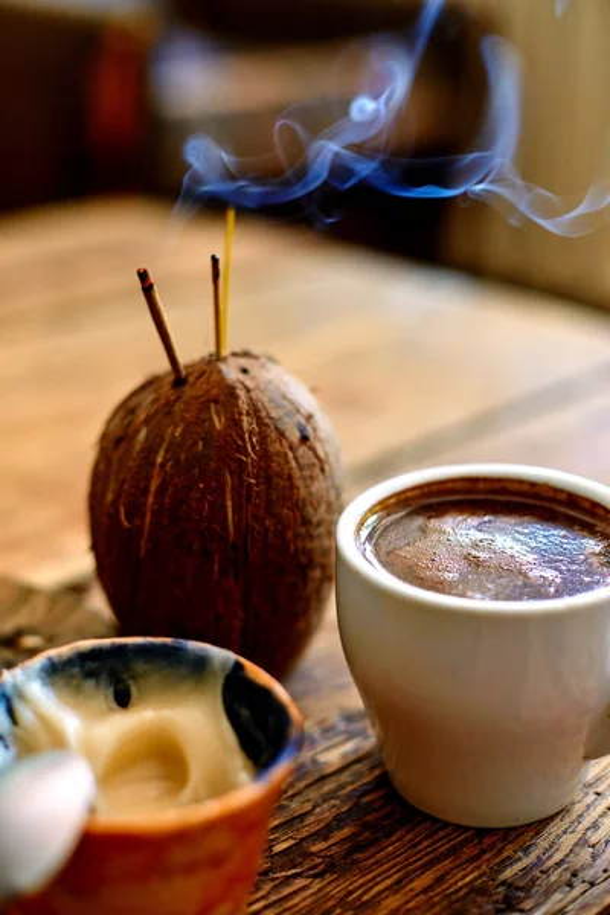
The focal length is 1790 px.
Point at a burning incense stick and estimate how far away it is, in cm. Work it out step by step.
Pixel: (227, 269)
Edge pixels: (223, 351), (231, 206)
Size in pixels = √((231 − 223)² + (351 − 206)²) = 145 px
Physical size ≈ 5.2 cm
Distance = focal length × physical size ÷ size in pixels = 1790 × 5.2 ÷ 145 = 64.2 cm
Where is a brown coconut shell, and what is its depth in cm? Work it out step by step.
Pixel: (220, 508)
Edge pixels: (208, 359), (232, 648)
Size in pixels = √((232 − 208)² + (648 − 359)²) = 290 px
Physical size ≈ 10.3 cm
Distance = focal length × physical size ÷ size in pixels = 1790 × 10.3 ÷ 290 = 63.6 cm
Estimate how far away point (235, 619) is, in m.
0.639
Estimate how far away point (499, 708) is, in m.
0.565
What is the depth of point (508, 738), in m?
0.573
